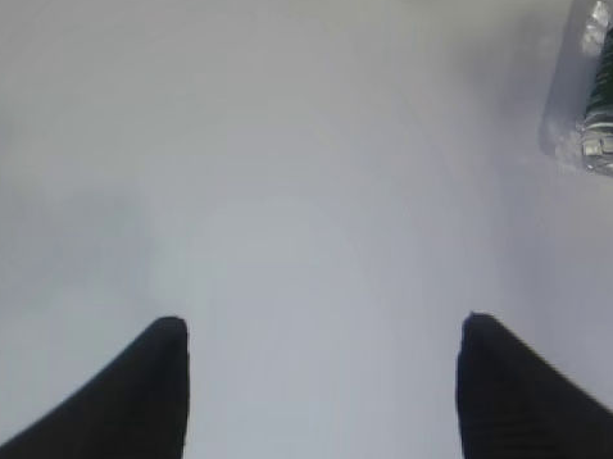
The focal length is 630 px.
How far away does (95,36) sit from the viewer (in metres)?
0.48

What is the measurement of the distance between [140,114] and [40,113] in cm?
7.9

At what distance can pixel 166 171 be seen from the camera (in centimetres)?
45.9

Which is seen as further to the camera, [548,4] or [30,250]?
[30,250]

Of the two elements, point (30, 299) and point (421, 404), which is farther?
point (30, 299)

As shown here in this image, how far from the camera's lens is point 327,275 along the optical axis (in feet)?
1.42

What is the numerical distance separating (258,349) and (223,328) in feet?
0.09

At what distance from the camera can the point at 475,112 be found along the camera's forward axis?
1.411 ft

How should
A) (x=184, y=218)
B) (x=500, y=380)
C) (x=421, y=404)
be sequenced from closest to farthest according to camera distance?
1. (x=500, y=380)
2. (x=421, y=404)
3. (x=184, y=218)

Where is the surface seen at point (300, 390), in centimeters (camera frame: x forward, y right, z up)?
(42.8, -0.4, -10.7)

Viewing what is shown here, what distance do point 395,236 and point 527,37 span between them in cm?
16.5

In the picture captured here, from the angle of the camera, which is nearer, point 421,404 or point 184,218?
point 421,404

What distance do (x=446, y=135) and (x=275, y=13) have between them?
0.16 metres

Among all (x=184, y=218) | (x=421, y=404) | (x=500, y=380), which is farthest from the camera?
(x=184, y=218)

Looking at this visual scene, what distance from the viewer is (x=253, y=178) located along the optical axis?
44.9cm

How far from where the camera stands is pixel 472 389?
0.11 meters

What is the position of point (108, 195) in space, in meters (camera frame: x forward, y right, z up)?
(0.464, -0.145, 0.025)

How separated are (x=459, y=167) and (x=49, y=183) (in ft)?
0.98

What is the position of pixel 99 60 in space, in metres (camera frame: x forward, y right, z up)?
(0.477, -0.157, 0.128)

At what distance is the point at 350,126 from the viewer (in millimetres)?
442

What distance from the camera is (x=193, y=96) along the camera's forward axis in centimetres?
46.3

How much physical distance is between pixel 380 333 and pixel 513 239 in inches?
4.26

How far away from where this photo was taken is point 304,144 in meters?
0.45
